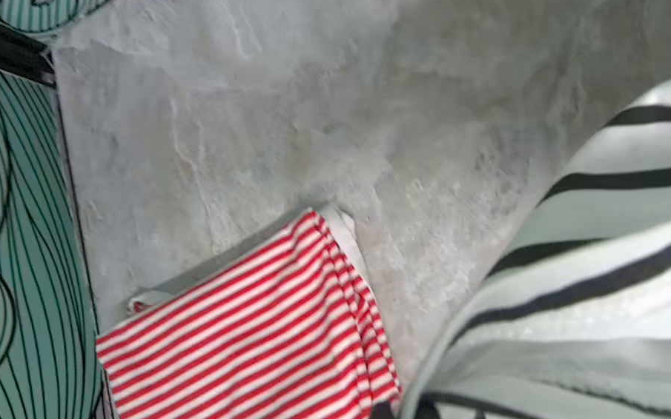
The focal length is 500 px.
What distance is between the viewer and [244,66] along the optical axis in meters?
0.439

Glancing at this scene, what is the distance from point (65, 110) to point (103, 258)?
0.499 feet

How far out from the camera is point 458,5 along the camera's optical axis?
362 mm

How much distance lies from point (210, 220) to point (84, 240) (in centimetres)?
13.1

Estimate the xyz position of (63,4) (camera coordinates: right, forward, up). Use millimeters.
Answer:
(-282, 542, 205)

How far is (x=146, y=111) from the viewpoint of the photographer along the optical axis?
47.8cm

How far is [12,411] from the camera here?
44.1cm

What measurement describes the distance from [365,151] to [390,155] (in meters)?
0.021

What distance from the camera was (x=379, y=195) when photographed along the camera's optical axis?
37.3cm

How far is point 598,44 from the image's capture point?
0.317 m

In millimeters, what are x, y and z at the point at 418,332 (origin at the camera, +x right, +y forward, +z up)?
(59, 351, -76)

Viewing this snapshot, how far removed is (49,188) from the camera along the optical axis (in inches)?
21.50

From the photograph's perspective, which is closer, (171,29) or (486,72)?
(486,72)

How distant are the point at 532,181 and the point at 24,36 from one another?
1.772 feet

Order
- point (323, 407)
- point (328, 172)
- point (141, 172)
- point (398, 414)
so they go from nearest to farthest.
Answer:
point (398, 414), point (323, 407), point (328, 172), point (141, 172)

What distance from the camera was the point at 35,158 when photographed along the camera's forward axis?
0.546 meters

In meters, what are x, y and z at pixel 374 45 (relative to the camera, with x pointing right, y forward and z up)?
(0.032, 0.389, 0.124)

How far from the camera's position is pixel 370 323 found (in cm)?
35.3

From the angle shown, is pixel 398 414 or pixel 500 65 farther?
pixel 500 65

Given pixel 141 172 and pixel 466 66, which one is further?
pixel 141 172

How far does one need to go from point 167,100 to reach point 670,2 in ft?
1.361

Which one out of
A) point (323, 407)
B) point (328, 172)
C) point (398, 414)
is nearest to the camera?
point (398, 414)

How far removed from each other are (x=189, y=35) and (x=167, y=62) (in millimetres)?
31
